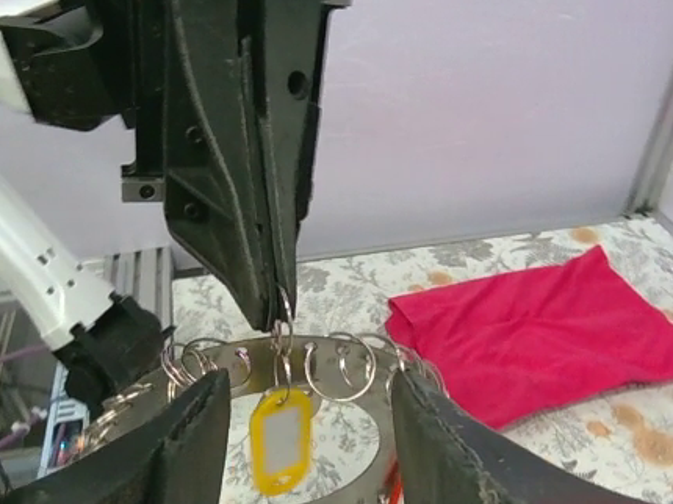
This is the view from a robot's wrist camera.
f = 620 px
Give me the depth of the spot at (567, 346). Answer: 67.7 cm
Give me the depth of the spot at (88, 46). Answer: 30.0 cm
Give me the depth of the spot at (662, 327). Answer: 70.5 cm
